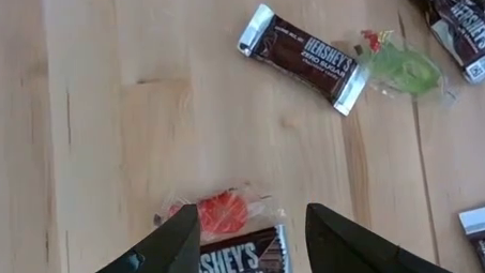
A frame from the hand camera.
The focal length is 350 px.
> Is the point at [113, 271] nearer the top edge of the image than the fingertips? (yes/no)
no
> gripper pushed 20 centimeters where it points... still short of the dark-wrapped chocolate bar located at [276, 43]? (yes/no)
no
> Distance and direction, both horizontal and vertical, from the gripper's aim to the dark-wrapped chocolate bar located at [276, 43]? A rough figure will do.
right by 2 centimeters, up by 5 centimeters
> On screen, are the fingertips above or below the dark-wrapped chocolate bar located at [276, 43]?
below
